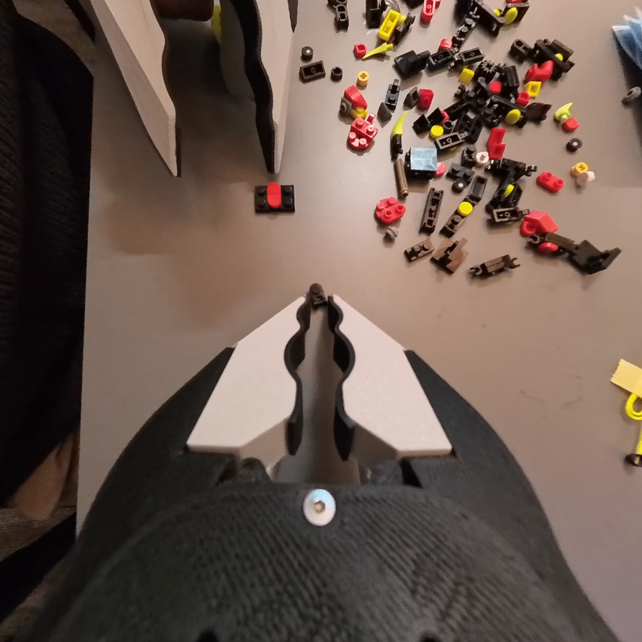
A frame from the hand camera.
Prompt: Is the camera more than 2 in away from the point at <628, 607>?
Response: yes

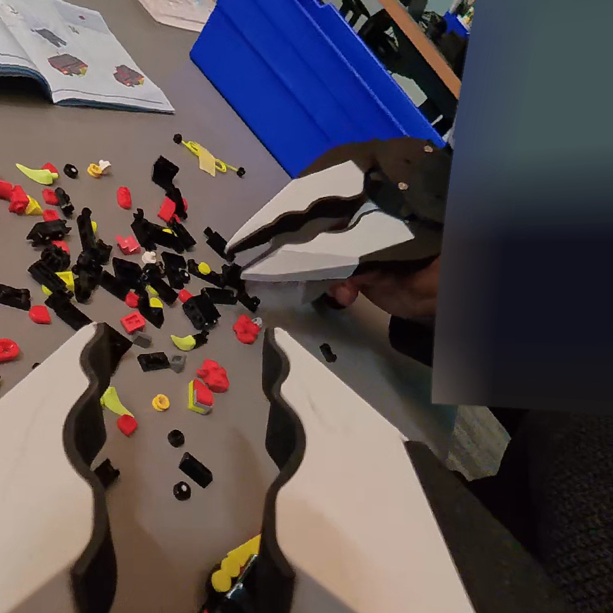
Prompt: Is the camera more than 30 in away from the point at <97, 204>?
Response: no

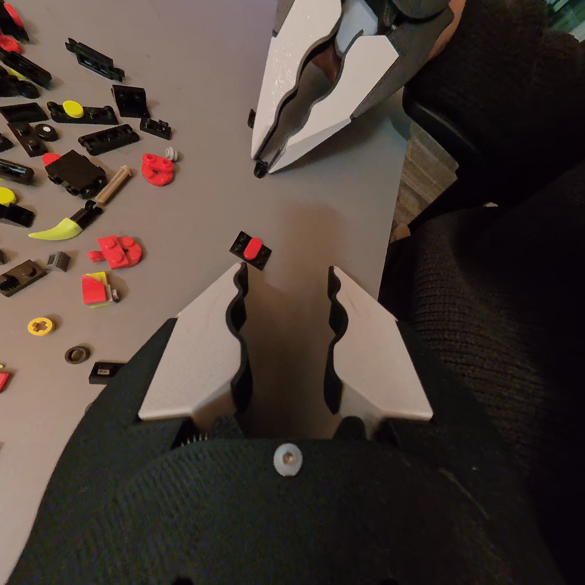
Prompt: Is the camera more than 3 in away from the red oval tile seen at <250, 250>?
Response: yes

